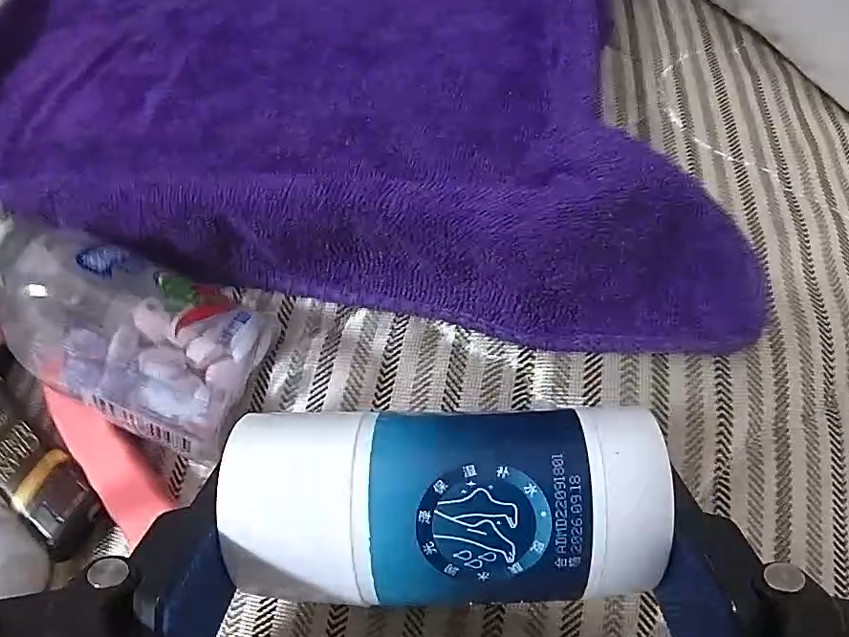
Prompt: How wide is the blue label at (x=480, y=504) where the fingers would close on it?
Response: around 3.4 cm

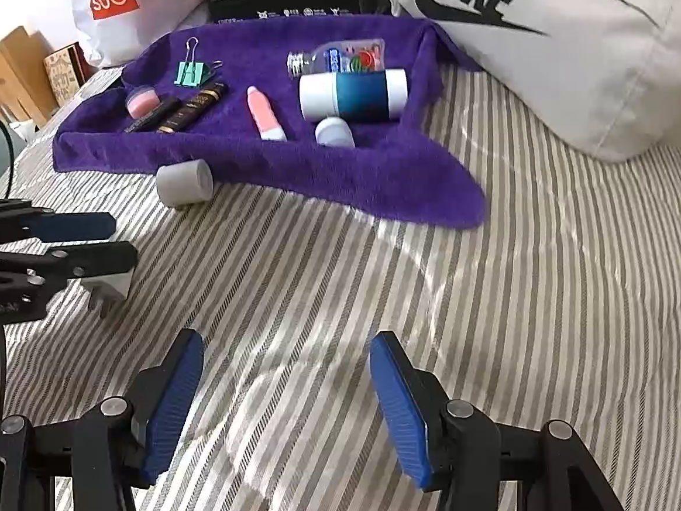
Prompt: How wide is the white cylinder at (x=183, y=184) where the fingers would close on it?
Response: around 3.9 cm

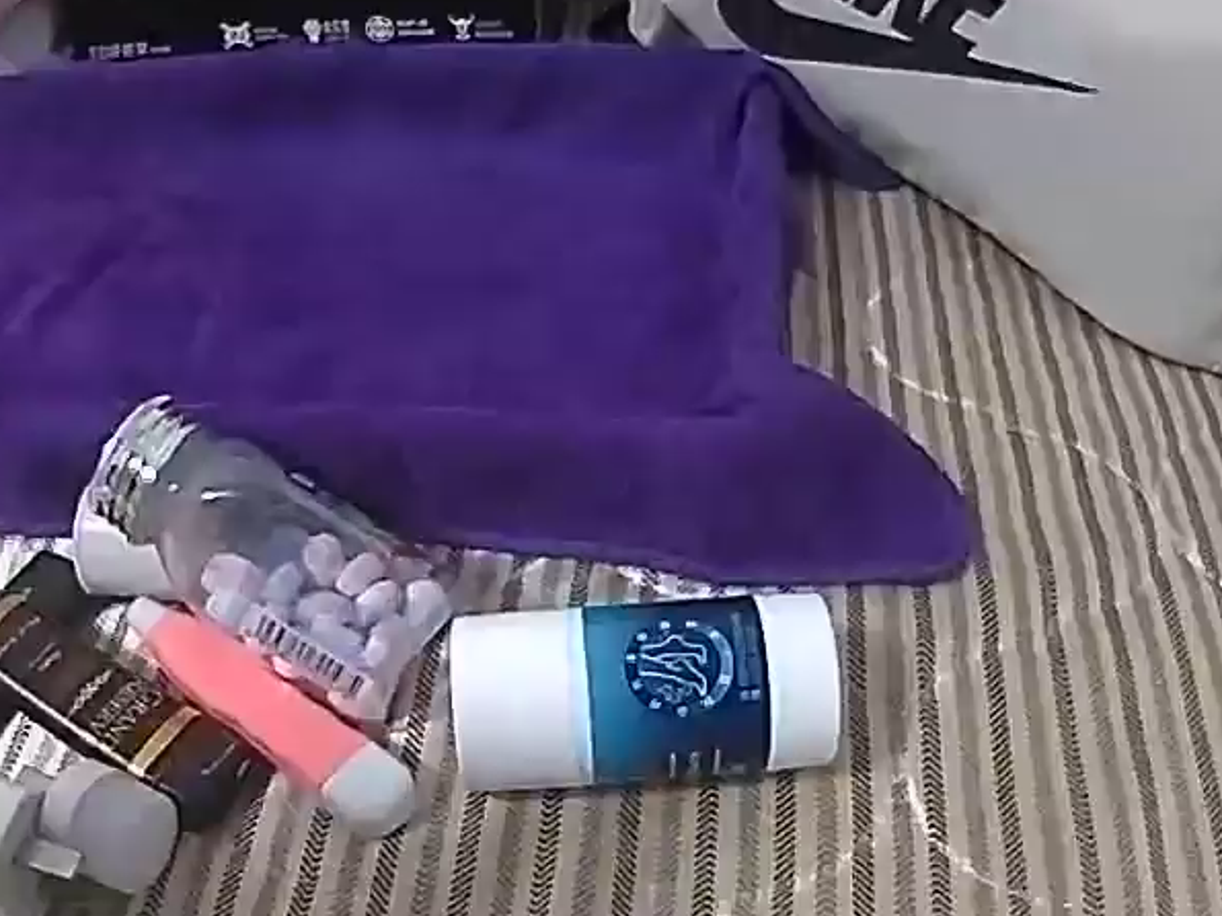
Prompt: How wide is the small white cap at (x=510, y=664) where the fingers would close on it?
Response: around 2.6 cm

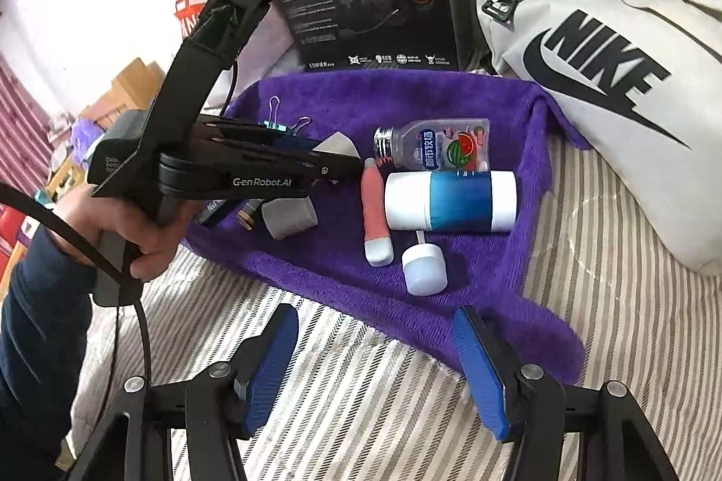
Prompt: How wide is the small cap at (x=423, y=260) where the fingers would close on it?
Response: around 2.2 cm

